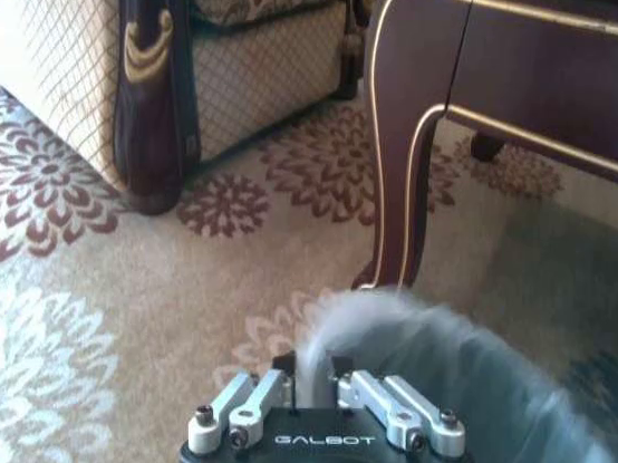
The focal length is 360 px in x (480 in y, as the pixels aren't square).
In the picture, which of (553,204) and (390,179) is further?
(553,204)

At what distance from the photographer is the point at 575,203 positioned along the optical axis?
1051 millimetres

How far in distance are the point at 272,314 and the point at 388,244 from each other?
0.224 meters

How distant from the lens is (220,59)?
0.815 m

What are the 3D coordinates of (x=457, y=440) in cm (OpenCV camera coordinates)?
(5.3, 5.6, 13.0)

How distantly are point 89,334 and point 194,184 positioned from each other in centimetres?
39.4

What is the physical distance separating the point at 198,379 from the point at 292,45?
72.4cm

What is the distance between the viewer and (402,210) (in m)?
0.562

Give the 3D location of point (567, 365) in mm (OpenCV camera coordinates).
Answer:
(457, 178, 652)

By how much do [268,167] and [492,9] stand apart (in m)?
0.670

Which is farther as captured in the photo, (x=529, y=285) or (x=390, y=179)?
(x=529, y=285)

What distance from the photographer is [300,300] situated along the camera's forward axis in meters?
0.685

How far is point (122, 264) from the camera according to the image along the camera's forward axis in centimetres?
70.2

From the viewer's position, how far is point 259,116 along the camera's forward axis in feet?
3.260

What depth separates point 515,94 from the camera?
1.393ft

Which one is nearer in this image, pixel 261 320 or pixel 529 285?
pixel 261 320

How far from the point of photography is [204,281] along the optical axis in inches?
27.12
